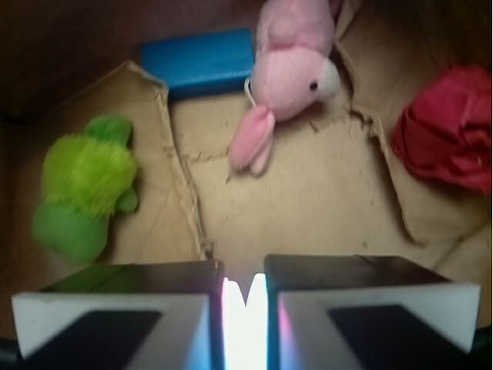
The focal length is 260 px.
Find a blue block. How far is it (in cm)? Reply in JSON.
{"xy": [204, 65], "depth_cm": 12.7}
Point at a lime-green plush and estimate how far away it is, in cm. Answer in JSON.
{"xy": [89, 169], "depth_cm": 10.6}
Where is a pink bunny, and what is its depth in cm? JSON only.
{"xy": [295, 75], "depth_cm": 10.5}
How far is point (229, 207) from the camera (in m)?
0.130
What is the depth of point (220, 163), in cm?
13.4
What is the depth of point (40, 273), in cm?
13.5
